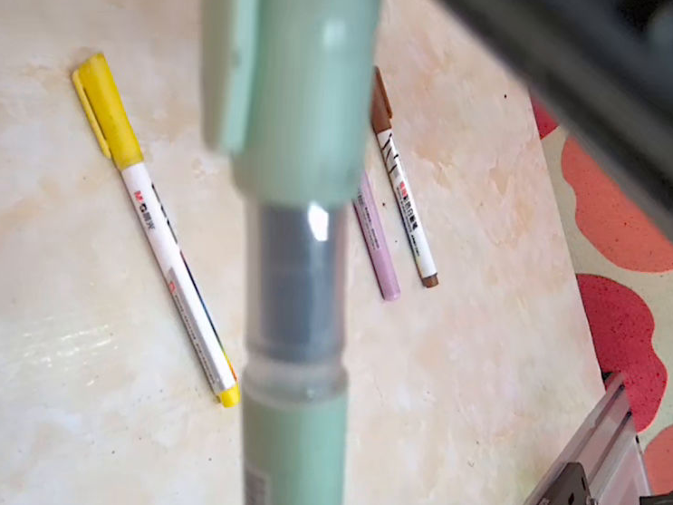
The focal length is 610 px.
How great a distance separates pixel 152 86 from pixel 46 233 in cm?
8.5

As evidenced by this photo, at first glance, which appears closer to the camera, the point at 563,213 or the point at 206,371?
the point at 206,371

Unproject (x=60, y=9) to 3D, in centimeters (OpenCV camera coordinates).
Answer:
(-10.9, -8.9, 23.5)

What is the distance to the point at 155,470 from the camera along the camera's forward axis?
0.223 metres

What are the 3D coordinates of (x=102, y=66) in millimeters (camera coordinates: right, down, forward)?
(-91, -67, 232)

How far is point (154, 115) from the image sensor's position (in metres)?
0.260

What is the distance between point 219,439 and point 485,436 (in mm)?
243

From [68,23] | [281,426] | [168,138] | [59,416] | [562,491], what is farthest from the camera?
[562,491]

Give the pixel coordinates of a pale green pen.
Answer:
[292,502]

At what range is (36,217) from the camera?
20.8 centimetres

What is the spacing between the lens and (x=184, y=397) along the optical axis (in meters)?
0.241

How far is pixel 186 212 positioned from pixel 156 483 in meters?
0.106

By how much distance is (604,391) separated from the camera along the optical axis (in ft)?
2.141

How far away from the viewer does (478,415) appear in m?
0.434

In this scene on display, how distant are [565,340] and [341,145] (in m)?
0.594

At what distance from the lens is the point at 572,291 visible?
646 millimetres

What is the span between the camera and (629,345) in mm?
709

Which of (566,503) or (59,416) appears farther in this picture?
(566,503)

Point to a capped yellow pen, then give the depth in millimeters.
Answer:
[156,230], 241 millimeters
